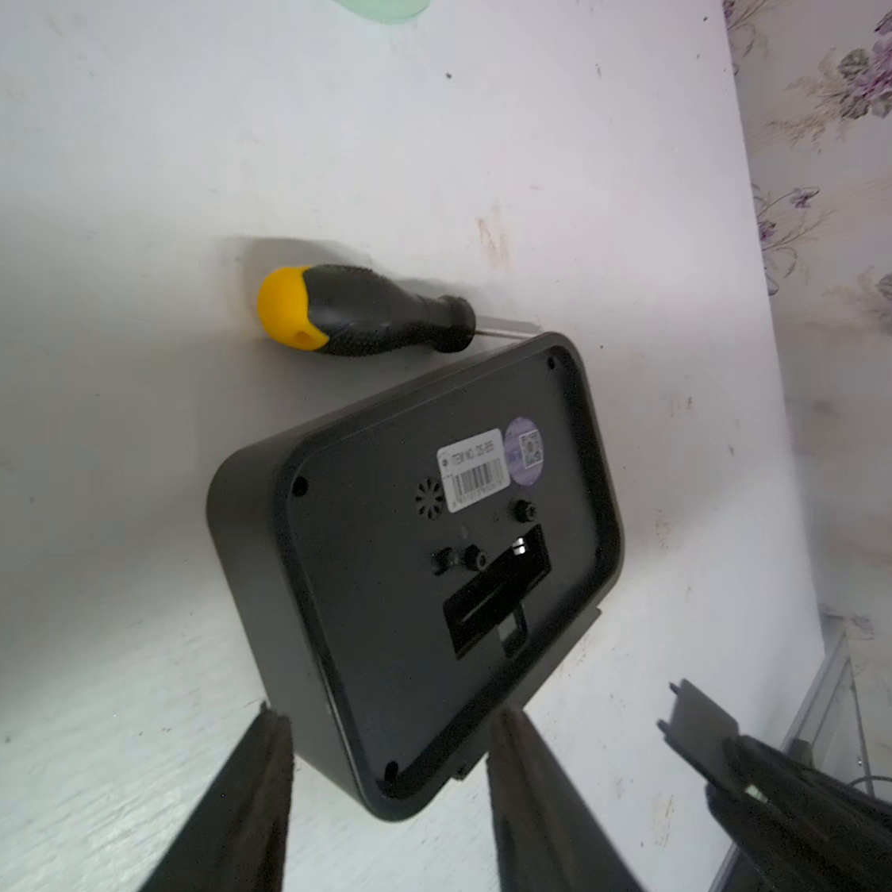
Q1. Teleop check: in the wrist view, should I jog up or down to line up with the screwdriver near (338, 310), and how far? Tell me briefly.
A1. That's 0.047 meters up, gripper frame.

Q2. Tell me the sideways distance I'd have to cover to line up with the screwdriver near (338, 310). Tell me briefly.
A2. 0.017 meters to the left.

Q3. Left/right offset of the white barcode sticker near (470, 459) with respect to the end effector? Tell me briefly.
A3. 0.024 meters to the right.

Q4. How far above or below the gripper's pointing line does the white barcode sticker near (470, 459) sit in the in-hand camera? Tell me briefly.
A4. 0.002 meters up.

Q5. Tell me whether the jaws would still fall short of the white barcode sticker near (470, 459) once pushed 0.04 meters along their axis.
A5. yes

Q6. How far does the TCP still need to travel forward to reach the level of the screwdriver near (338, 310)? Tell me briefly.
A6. Still 0.094 meters.

